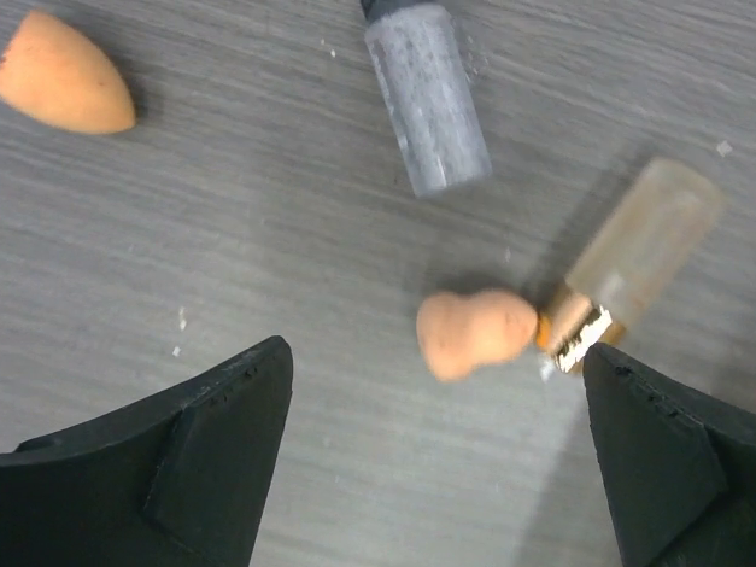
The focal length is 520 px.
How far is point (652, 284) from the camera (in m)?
0.22
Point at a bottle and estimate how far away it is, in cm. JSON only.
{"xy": [649, 235], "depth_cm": 21.8}
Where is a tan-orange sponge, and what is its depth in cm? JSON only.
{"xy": [56, 79], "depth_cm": 19.8}
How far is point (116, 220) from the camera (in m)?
0.24
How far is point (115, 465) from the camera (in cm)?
7.0
